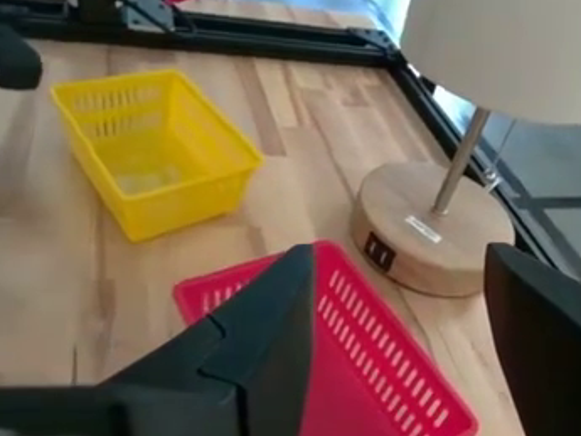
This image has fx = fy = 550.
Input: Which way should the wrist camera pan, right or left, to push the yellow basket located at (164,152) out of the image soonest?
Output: Right
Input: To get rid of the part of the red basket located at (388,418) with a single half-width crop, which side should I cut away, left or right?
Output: Right
